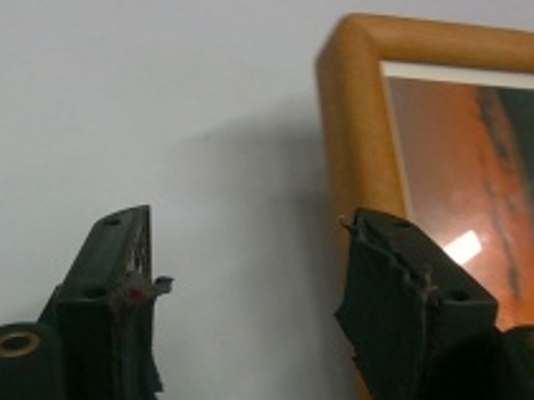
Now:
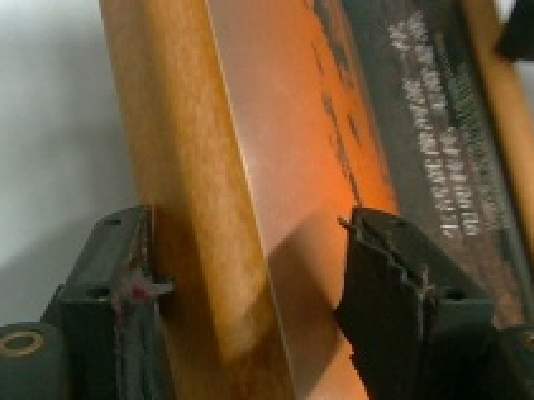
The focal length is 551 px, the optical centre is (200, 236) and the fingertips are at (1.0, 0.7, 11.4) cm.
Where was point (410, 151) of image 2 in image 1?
out of view
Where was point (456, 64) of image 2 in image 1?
out of view
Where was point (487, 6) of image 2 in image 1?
out of view
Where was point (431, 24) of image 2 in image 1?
out of view
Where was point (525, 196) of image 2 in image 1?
out of view
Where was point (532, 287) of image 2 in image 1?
out of view
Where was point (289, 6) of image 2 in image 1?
[459, 117]
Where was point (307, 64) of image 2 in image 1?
[471, 158]
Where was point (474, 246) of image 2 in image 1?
out of view
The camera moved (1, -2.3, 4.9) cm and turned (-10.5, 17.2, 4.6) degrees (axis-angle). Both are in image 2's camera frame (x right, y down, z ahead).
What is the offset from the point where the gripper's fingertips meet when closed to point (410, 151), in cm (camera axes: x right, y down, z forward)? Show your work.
Match in image 1: out of view, so can't triangulate
Depth by eye ≈ 12.2 cm
Right of the camera = (x − centre x) × depth ÷ focal length = (410 − 200) × 12.2 ÷ 551 = 4.6 cm
Down from the camera = (y − centre y) × depth ÷ focal length = (151 − 236) × 12.2 ÷ 551 = -1.9 cm
From the fingertips = (right, down, depth) − fingertips = (4.6, -1.9, 12.2) − (1.0, 0.7, 11.4) = (3.6, -2.6, 0.8) cm
Would the fingertips close on that exact spot? no
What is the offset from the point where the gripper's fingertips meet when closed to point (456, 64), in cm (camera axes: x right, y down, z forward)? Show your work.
Match in image 1: out of view, so can't triangulate
Depth by eye ≈ 14.4 cm
Right of the camera = (x − centre x) × depth ÷ focal length = (456 − 200) × 14.4 ÷ 551 = 6.7 cm
Down from the camera = (y − centre y) × depth ÷ focal length = (64 − 236) × 14.4 ÷ 551 = -4.5 cm
From the fingertips = (right, down, depth) − fingertips = (6.7, -4.5, 14.4) − (1.0, 0.7, 11.4) = (5.7, -5.2, 3.0) cm
Would the fingertips close on that exact spot? no
